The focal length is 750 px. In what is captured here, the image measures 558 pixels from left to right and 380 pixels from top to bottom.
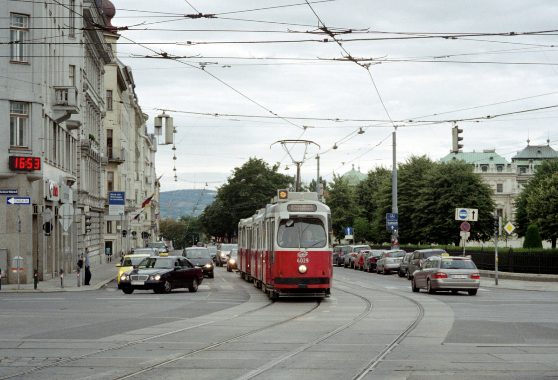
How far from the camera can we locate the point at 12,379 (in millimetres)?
9102

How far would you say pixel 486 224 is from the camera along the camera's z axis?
221 feet

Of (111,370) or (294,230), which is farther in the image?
(294,230)

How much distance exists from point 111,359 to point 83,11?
3972cm

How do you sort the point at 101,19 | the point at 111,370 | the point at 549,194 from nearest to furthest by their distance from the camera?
the point at 111,370, the point at 101,19, the point at 549,194

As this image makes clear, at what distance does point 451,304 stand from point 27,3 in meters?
21.5

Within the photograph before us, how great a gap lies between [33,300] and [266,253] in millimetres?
7679

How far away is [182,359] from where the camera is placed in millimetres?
10719

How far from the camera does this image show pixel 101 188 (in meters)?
60.4

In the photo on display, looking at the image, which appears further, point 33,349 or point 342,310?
point 342,310

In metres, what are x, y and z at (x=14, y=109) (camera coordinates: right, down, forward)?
(-11.38, -3.45, 32.34)

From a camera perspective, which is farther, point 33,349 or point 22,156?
point 22,156

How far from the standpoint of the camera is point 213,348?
1199 cm

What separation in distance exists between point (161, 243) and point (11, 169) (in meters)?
43.4

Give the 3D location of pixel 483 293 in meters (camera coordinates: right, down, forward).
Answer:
(7.74, 3.94, 28.48)

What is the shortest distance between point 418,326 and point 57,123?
88.9 ft

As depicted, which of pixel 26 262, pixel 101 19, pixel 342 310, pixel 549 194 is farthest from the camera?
pixel 549 194

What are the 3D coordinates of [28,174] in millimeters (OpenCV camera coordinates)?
(-10650, -643, 31969)

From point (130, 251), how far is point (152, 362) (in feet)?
130

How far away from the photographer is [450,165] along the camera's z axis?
6819 cm

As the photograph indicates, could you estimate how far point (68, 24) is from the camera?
40188 mm

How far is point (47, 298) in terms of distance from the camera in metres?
24.3

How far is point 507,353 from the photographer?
11.8 metres
